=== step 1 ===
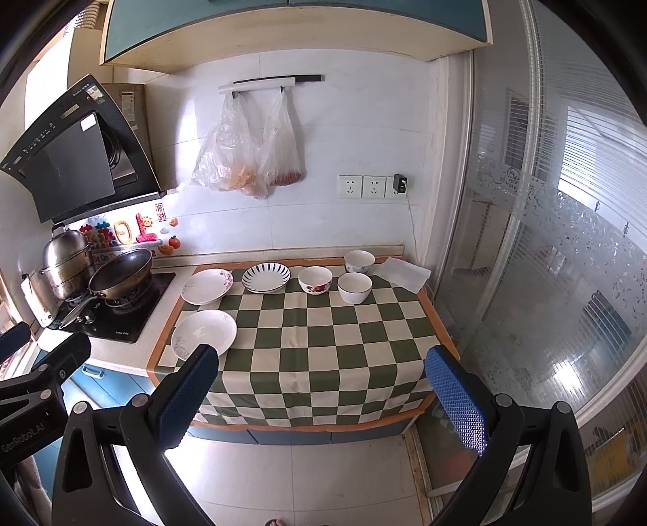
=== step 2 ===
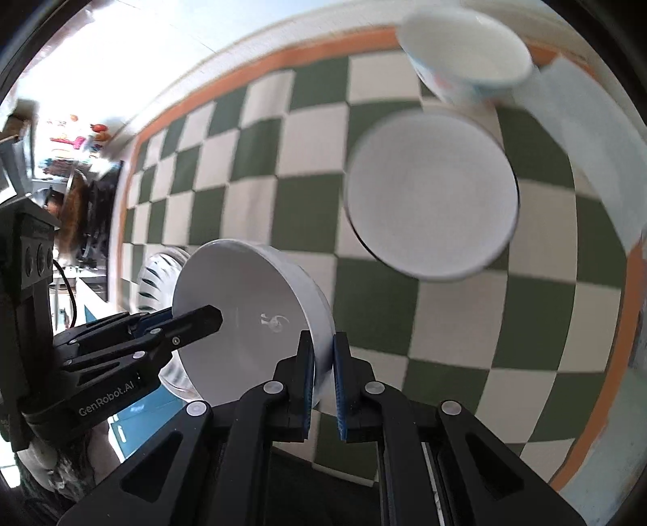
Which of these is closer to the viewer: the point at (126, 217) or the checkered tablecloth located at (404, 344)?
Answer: the checkered tablecloth located at (404, 344)
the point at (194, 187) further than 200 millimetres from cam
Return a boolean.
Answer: true
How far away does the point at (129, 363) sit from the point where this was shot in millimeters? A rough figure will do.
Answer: 85 millimetres
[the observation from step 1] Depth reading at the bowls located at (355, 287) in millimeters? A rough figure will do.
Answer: 825 millimetres
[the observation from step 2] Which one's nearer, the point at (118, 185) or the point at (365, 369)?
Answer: the point at (365, 369)
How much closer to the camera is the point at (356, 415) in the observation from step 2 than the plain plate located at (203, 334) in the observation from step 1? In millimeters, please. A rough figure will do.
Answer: 610 millimetres
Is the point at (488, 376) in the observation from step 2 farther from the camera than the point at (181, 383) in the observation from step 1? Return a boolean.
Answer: true
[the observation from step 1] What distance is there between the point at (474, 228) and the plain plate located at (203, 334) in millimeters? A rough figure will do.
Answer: 899 millimetres
